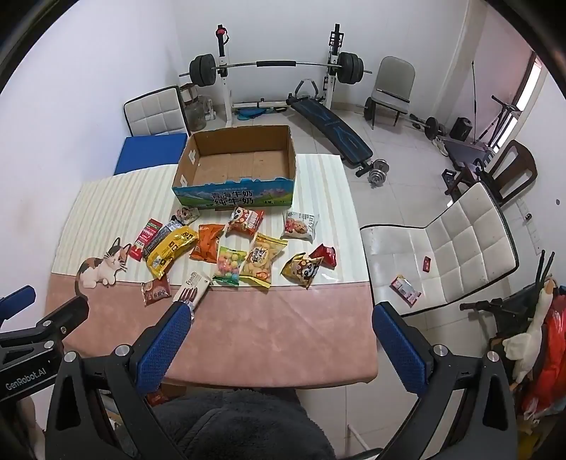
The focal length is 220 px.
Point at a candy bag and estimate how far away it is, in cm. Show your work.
Pixel: (256, 269)
Endpoints: (254, 281), (272, 237)
Size in the image = √((272 - 254)² + (281 - 237)²) = 48 px
Actual size ≈ 11.3 cm
Distance from the camera = focal length · actual size / size in the image = 220 · 11.3 / 48 = 51.8 cm
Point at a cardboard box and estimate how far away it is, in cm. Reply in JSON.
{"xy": [242, 165], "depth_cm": 62.1}
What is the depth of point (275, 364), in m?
0.397
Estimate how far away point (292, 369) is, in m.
0.392
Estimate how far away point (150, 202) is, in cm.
57.4
